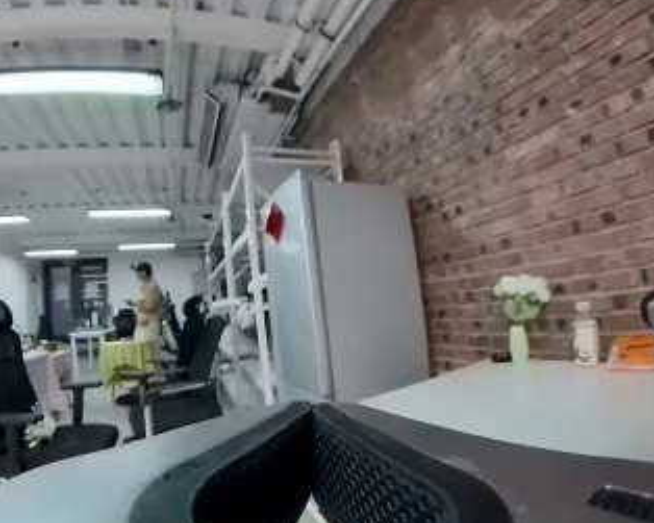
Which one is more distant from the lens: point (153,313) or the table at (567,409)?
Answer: Point (153,313)
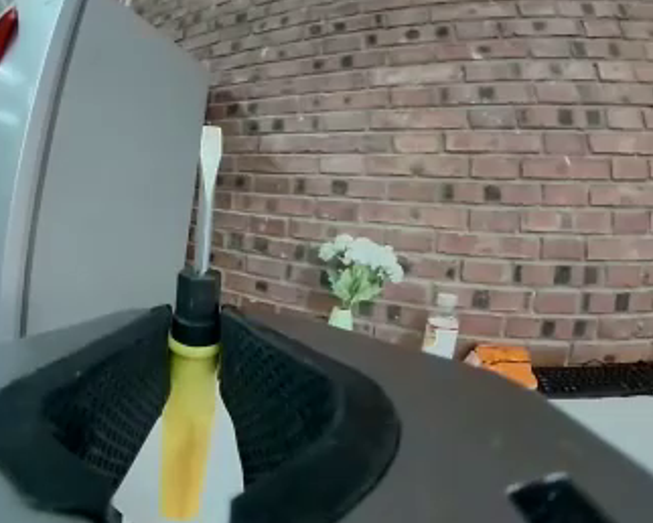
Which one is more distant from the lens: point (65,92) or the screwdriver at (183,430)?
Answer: Point (65,92)
